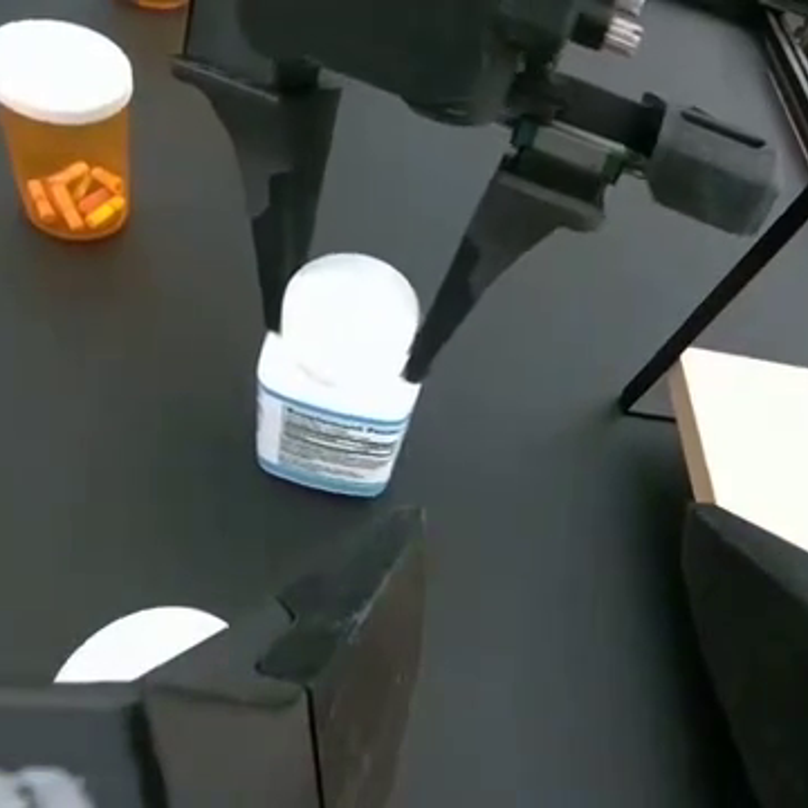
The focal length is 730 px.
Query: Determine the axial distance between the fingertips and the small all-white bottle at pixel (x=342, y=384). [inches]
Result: 4.5 inches ahead.
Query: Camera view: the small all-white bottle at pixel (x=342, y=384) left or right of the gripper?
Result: For the small all-white bottle at pixel (x=342, y=384), it's left.
